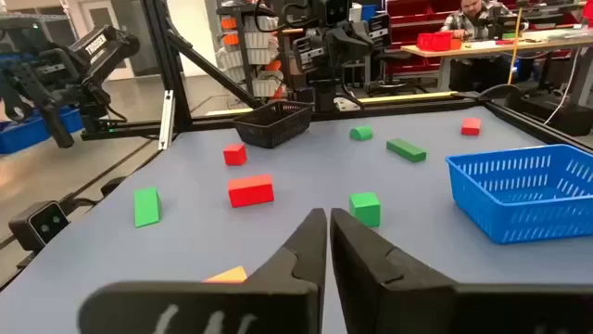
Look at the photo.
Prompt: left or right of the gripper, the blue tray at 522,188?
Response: Right.

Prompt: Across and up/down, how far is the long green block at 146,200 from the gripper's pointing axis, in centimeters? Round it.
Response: 22 centimeters to the left, then 13 centimeters down.

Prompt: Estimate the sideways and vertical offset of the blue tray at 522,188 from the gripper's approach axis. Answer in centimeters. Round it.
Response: 27 centimeters to the right, then 10 centimeters down.

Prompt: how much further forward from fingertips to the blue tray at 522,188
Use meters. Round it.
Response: 0.24 meters.

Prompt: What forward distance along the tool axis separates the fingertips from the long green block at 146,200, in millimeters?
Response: 272 millimeters.

